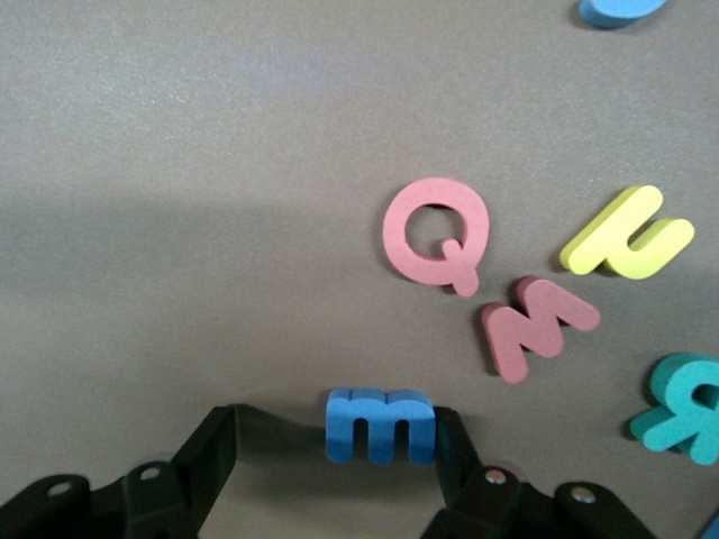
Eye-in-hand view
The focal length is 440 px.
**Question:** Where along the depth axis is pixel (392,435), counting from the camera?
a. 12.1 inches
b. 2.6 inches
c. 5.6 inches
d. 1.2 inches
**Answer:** c

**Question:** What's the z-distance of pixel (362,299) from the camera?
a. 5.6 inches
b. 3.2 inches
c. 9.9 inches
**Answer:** a

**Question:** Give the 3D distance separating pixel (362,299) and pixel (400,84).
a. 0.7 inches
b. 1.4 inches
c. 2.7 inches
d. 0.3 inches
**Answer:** c

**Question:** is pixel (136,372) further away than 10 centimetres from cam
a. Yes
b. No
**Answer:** a

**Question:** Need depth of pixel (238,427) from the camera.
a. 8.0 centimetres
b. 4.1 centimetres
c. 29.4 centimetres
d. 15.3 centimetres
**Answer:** d

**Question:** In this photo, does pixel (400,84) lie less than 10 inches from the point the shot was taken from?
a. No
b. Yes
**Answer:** b

